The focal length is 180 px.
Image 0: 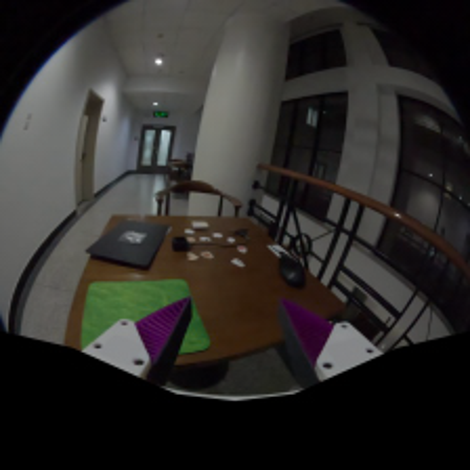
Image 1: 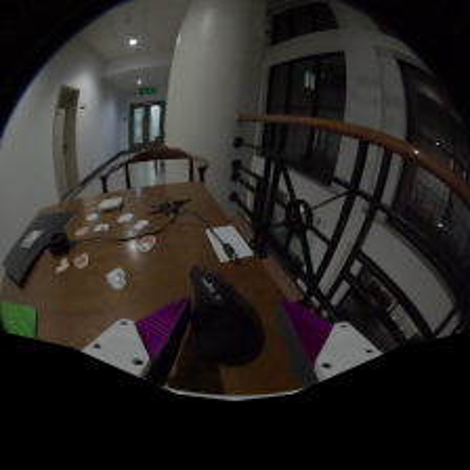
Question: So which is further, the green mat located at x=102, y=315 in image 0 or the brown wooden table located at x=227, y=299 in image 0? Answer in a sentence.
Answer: The brown wooden table is deeper.

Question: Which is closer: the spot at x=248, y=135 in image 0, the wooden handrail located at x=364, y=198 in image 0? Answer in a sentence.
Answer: That would be the wooden handrail located at x=364, y=198 in image 0.

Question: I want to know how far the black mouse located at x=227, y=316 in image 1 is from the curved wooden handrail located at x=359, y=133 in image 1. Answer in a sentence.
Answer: It's about 0.598 meters.

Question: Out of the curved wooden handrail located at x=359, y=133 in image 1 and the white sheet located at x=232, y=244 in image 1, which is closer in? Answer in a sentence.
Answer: I'd say the white sheet.

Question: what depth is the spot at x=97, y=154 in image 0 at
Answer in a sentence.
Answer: It's roughly 2.656 meters from the lens.

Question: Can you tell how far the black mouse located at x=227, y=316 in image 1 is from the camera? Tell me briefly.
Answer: 0.152 meters, roughly.

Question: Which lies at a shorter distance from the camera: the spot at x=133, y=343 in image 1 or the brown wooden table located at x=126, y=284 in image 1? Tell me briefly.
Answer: The spot at x=133, y=343 in image 1.

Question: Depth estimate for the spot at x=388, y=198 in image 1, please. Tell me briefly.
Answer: Around 2.320 meters.

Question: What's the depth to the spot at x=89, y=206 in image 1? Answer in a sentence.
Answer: The spot at x=89, y=206 in image 1 sits about 0.415 meters away.

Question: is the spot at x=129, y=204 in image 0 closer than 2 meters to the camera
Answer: no

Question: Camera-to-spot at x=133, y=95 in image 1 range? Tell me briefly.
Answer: Roughly 4.162 meters.

